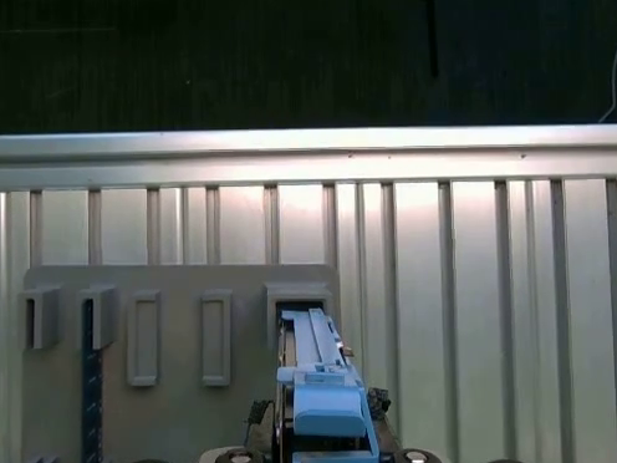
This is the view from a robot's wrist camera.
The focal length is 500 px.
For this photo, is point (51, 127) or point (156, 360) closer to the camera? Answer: Point (156, 360).
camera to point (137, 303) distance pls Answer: 31.1 centimetres.
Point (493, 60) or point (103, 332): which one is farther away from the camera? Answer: Point (493, 60).
